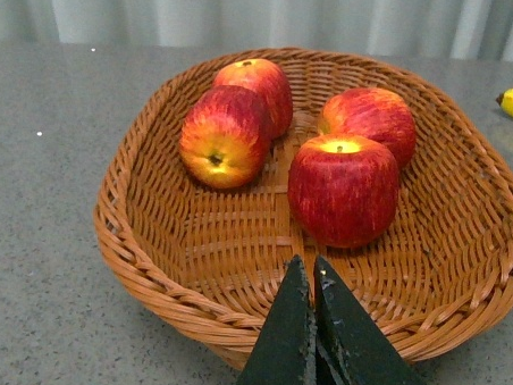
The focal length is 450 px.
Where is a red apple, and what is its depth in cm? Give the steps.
Location: (225, 144)
Edges: (225, 85), (225, 187)
Span in pixels = 187 − 85 = 102 px
Physical span ≈ 7.4 cm
Distance from the camera = focal length × physical span ÷ span in pixels = 450 × 7.4 ÷ 102 = 32.6 cm
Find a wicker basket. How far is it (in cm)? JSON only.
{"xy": [199, 252], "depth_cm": 28.3}
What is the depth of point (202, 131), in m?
0.307
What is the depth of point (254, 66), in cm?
37.1
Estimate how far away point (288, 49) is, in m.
0.446
